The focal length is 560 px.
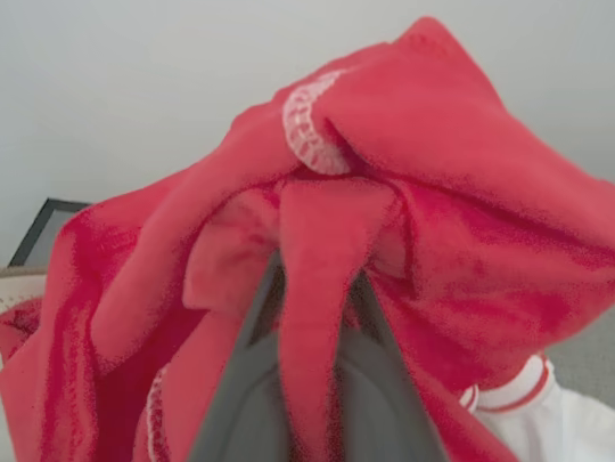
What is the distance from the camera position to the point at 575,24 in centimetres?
45.1

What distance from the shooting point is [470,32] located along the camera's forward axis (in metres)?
0.478

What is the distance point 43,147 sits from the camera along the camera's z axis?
80.4cm

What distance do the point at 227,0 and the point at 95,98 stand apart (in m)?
0.258

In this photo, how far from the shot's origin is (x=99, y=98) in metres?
0.676

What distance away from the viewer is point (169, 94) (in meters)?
0.638

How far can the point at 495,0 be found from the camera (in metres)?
0.447

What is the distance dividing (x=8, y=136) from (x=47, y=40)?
242 millimetres

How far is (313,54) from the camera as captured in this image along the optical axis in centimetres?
53.8

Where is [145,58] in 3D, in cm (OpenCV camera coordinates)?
(-17.7, -18.8, 59.8)

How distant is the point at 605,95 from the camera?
0.506 m

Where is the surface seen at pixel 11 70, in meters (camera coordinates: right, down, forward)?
(-0.359, -0.195, 0.668)

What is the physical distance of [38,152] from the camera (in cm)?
81.2

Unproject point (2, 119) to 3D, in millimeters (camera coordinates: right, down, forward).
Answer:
(-416, -153, 760)
